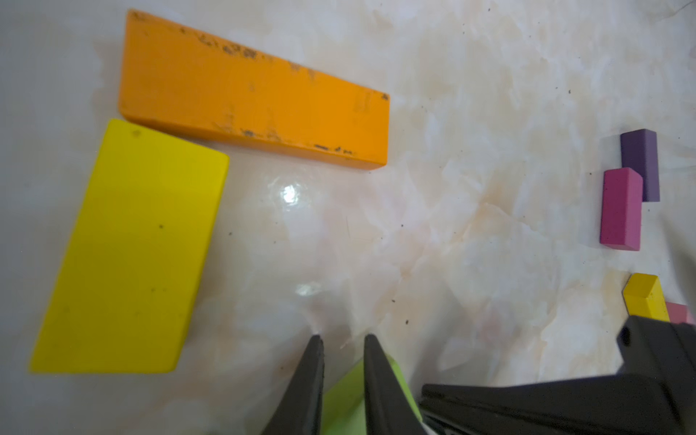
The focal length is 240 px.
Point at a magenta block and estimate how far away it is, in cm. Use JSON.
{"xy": [622, 198], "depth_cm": 19.6}
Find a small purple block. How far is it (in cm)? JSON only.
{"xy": [632, 150], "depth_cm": 21.9}
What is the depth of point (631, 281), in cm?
22.2
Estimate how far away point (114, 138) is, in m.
0.063
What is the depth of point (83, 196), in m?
0.071
